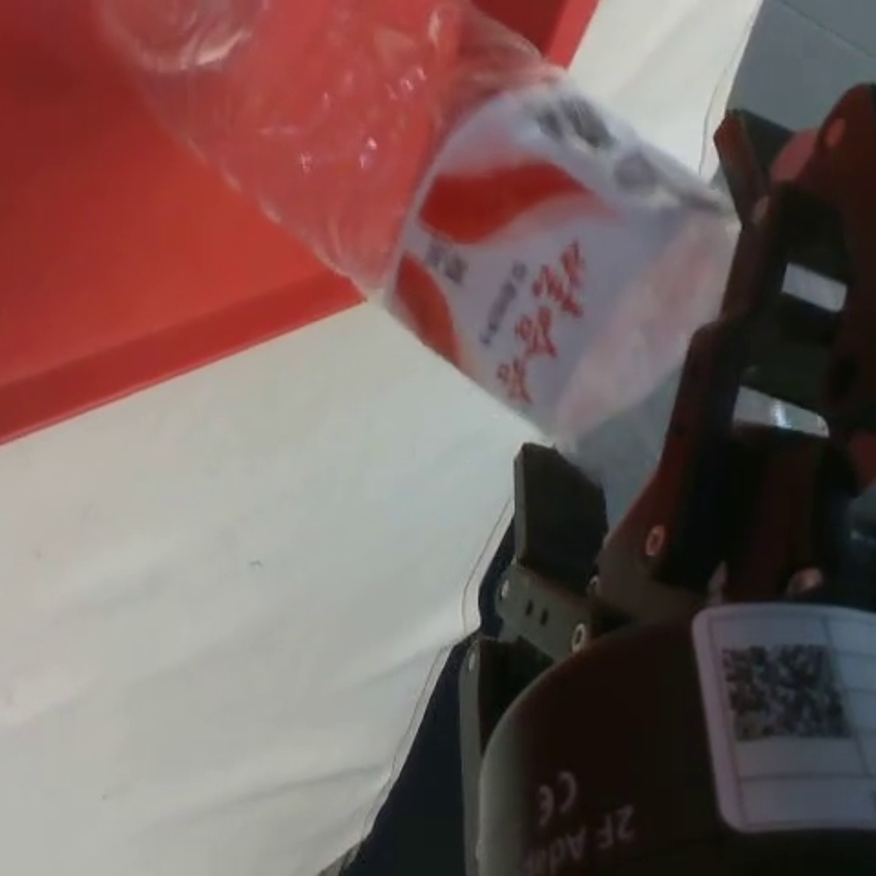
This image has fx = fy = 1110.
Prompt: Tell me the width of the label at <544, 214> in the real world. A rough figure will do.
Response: About 0.06 m

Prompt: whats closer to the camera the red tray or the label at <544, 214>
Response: The label

